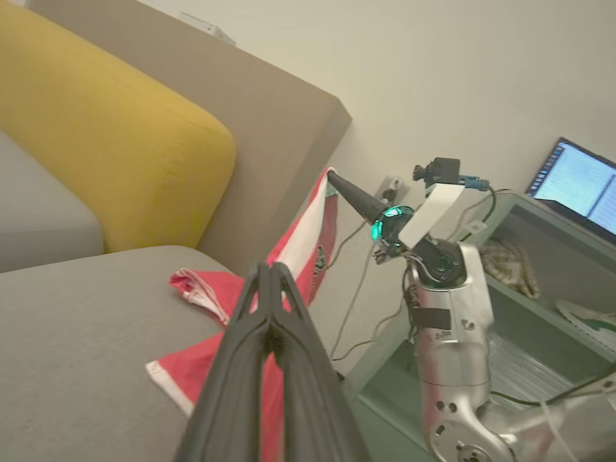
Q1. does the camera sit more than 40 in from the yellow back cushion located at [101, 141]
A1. no

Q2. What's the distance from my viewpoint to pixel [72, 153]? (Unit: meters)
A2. 0.795 m

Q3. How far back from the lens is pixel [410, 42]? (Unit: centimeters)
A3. 117.2 cm

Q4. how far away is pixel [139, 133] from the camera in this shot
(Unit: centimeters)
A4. 73.8 cm

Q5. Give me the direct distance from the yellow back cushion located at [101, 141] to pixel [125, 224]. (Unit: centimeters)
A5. 23.3 cm

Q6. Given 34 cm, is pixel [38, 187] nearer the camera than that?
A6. no

